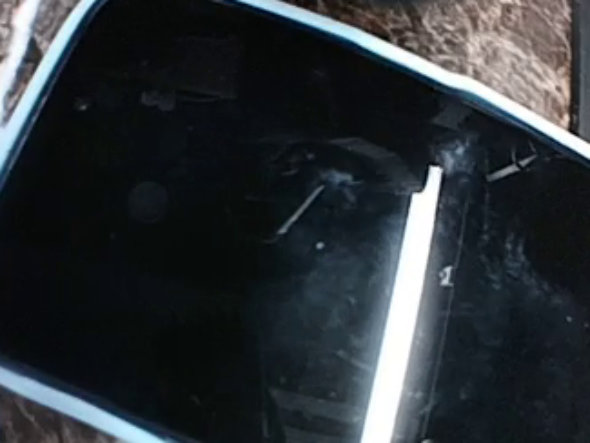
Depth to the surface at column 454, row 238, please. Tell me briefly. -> 0.099 metres from the camera.
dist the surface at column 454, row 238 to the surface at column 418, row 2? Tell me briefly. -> 0.054 metres or so.
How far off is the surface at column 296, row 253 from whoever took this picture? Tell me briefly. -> I'd estimate 0.095 metres.
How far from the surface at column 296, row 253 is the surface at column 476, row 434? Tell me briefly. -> Looks like 0.041 metres.
